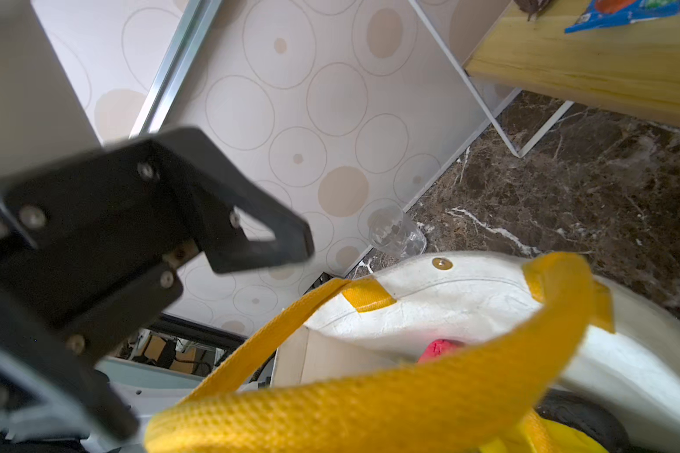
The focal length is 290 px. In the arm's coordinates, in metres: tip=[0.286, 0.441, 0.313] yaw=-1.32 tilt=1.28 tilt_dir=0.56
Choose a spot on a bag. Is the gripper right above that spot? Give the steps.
Bag: pixel (436, 402)
Spot straight below the gripper: (340, 427)
Gap right in the image ≈ 0.046 m
Gap up in the image ≈ -0.006 m, ignoring height (the point only appears above the landing spot because of the viewpoint)
Image right, in the arm's axes = (cos(yaw), sin(yaw)) = (cos(-1.32), sin(-1.32)) = (0.248, -0.969)
Image up, in the arm's axes = (-sin(yaw), cos(yaw)) = (0.969, 0.248)
Move = gap right * image right + gap up * image up = 0.046 * (0.248, -0.969) + (-0.006) * (0.969, 0.248) = (0.006, -0.046) m
New position = tip + move = (0.286, 0.441) + (0.006, -0.046) = (0.292, 0.395) m
Distance to move = sqrt(0.006^2 + (-0.046)^2) = 0.046 m
Lined up (within 0.02 m)? 0.046 >= 0.02, so no
